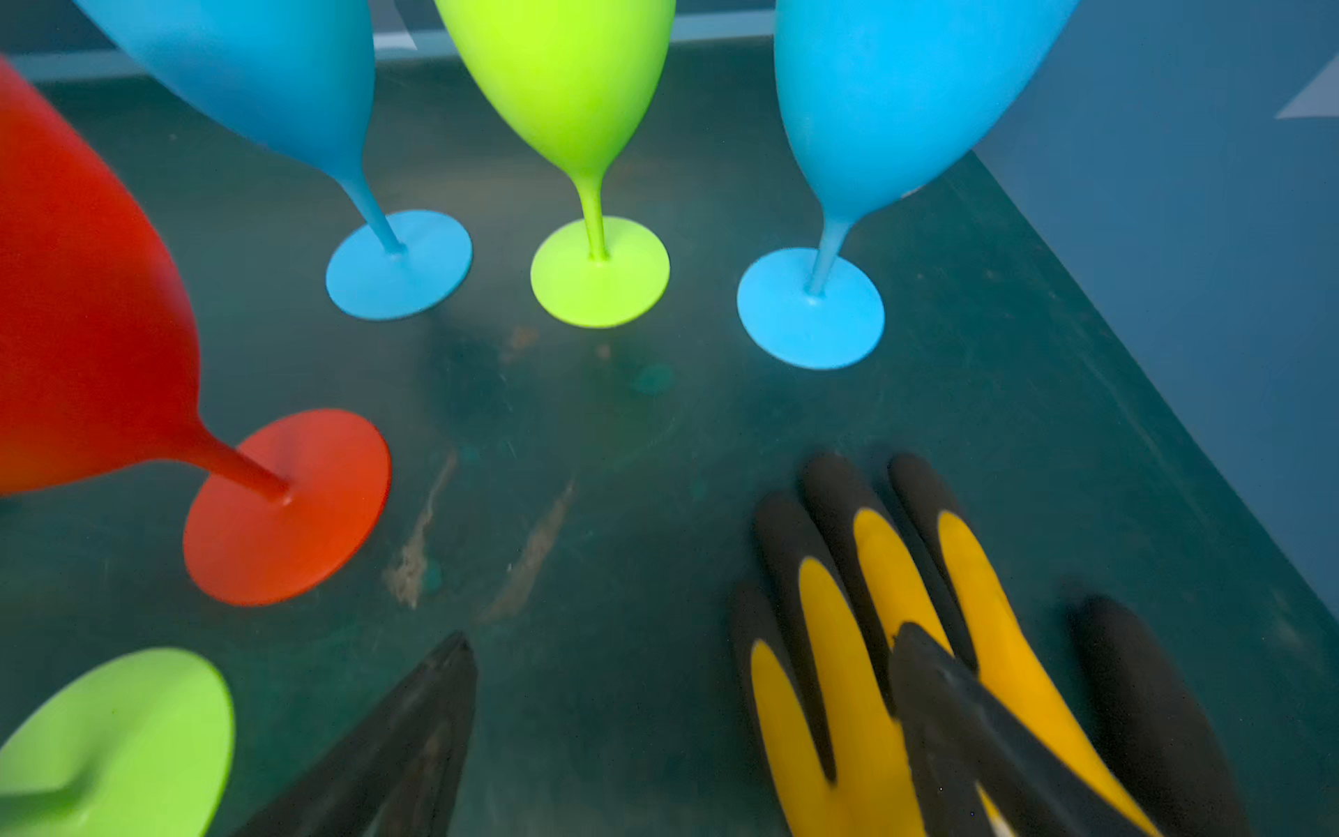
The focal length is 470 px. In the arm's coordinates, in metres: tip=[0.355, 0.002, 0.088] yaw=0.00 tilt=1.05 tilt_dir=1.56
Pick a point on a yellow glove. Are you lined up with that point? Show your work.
Yellow glove: pixel (853, 588)
Going straight down, the gripper lands at: (665, 678)
Gap right in the image ≈ 0.060 m
Gap up in the image ≈ 0.022 m
Image right, in the arm's axes = (cos(yaw), sin(yaw)) = (cos(0.00), sin(0.00)) = (1.000, 0.000)
Image up, in the arm's axes = (-sin(yaw), cos(yaw)) = (0.000, 1.000)
Move = gap right · image right + gap up · image up = 0.060 · (1.000, 0.000) + 0.022 · (0.000, 1.000) = (0.060, 0.022) m
Target = tip + move = (0.355, 0.002) + (0.060, 0.022) = (0.415, 0.024) m
Length of the move = √(0.060² + 0.022²) = 0.064 m
Lined up (within 0.02 m)? 0.064 ≥ 0.02, so no
